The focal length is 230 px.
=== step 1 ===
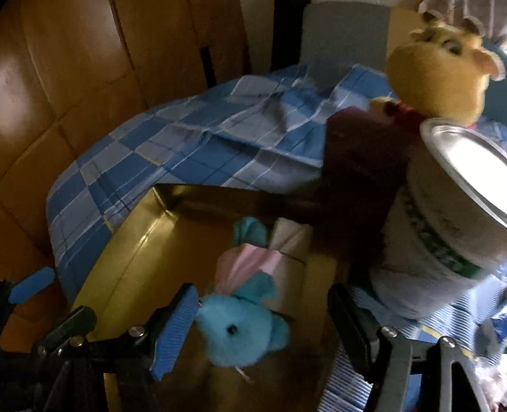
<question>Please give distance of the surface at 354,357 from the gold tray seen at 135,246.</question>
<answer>31.3 centimetres</answer>
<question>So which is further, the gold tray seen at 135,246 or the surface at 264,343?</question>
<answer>the gold tray seen at 135,246</answer>
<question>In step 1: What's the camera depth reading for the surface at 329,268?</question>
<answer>22.2 centimetres</answer>
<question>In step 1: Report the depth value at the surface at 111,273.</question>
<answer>25.2 centimetres</answer>
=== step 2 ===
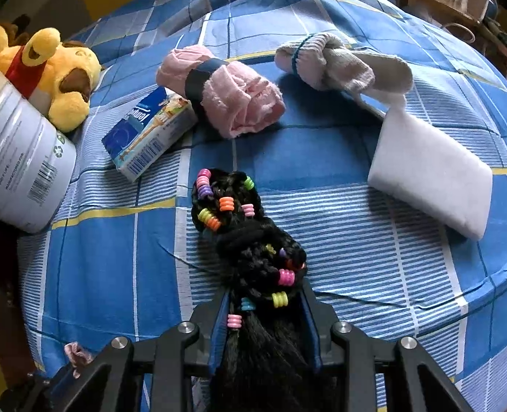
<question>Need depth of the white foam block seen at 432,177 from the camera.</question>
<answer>10.4 centimetres</answer>
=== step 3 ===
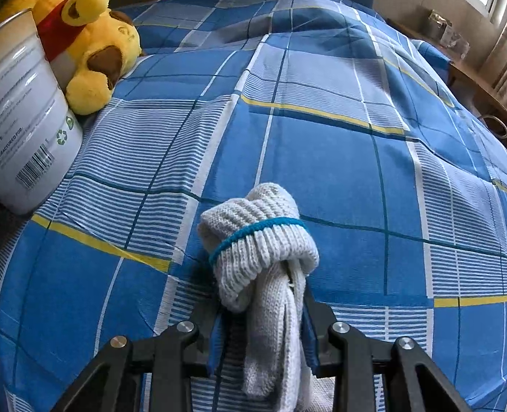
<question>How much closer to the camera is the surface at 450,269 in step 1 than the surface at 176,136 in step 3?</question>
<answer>6.6 centimetres</answer>
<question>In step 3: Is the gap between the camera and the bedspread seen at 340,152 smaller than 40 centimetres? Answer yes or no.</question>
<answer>yes</answer>
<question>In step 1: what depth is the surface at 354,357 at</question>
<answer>6.5 centimetres</answer>
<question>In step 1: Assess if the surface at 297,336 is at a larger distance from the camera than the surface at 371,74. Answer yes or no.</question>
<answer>no</answer>
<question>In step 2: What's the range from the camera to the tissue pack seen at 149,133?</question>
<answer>14.7 centimetres</answer>
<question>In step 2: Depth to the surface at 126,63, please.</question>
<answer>25.4 centimetres</answer>
